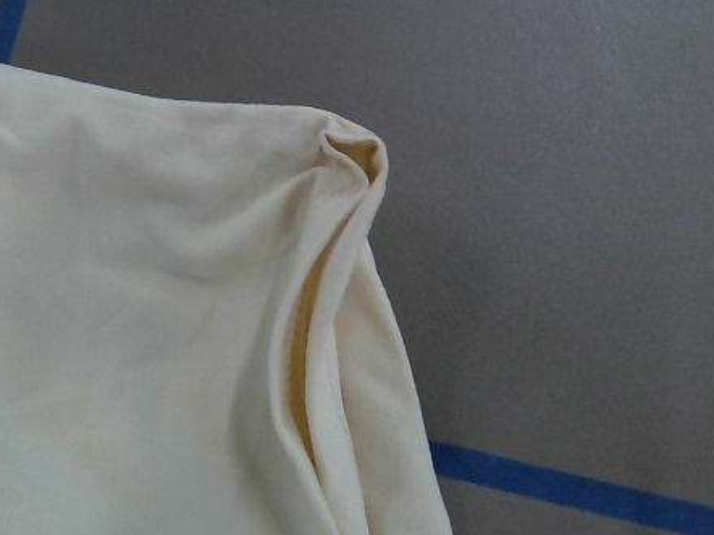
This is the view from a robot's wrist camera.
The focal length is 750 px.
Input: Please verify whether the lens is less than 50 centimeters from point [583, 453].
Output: Yes.
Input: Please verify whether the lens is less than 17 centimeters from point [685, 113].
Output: No.
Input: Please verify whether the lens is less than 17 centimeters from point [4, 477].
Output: No.
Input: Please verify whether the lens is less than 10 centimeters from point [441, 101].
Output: No.
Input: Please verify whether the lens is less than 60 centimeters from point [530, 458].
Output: Yes.
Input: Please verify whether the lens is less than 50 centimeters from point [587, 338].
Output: Yes.
